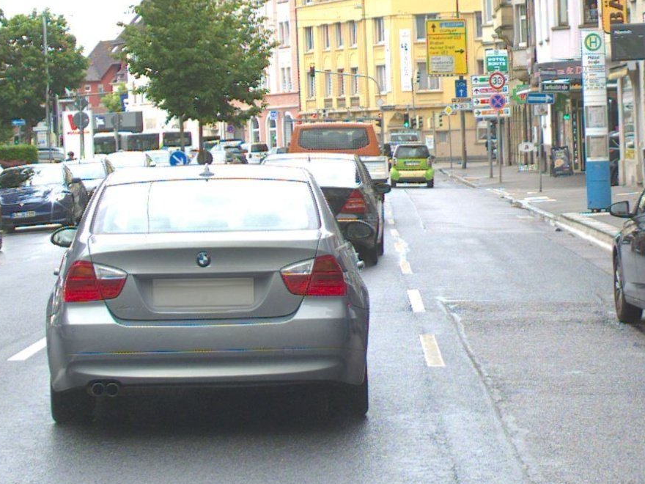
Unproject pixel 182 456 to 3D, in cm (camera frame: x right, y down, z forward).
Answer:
(-70, 106, 1254)

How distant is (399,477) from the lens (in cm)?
1149

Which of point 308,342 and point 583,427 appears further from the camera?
point 583,427

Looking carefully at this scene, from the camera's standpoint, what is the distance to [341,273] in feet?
42.0

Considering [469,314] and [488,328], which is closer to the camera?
[488,328]

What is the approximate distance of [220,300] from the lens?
12.7m

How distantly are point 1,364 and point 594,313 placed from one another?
6.75 metres

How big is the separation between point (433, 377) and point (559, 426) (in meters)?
2.65

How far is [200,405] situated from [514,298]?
11763 millimetres

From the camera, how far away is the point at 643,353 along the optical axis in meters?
18.3

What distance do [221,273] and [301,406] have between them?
0.78m

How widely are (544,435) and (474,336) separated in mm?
6414

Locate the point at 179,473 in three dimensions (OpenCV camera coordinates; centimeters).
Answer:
(-71, 113, 1245)

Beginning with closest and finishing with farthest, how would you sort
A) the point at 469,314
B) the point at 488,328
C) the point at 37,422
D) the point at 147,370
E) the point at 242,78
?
the point at 147,370 → the point at 37,422 → the point at 488,328 → the point at 469,314 → the point at 242,78

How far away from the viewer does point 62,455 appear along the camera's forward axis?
12592mm

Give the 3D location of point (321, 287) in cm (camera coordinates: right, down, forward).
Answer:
(0, 23, 1270)

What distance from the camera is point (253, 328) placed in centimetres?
1265

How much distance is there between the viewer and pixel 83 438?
13162 millimetres

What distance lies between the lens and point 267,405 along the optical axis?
12.7 m

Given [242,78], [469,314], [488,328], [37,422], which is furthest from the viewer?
[242,78]

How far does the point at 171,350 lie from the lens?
1260cm

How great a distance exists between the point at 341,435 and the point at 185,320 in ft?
3.44

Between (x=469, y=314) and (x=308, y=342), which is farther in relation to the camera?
(x=469, y=314)
